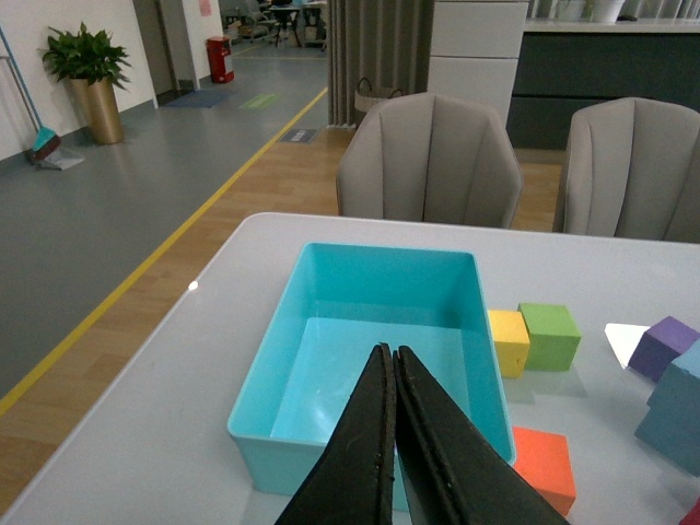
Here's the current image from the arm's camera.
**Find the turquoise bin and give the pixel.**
(329, 287)

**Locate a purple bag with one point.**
not in frame

